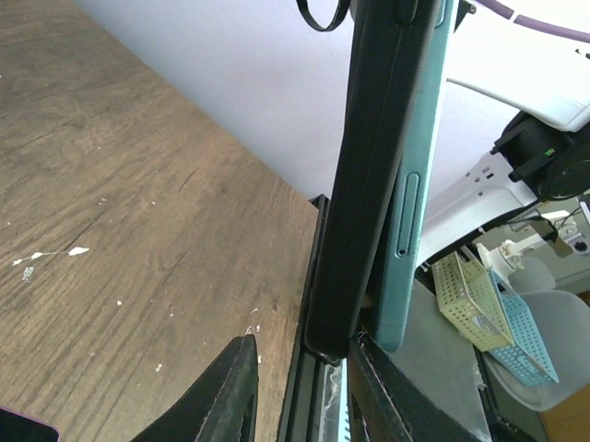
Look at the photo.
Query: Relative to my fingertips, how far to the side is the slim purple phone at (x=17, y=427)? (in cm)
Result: left by 20.8 centimetres
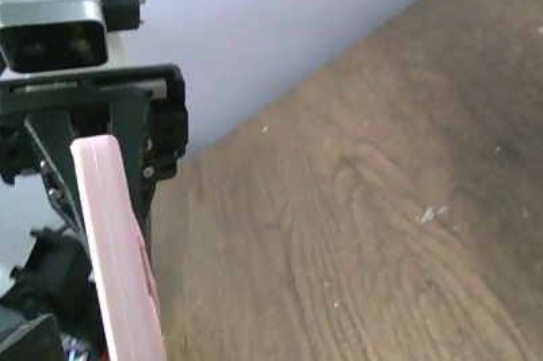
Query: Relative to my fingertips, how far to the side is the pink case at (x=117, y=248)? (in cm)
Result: left by 5.8 centimetres
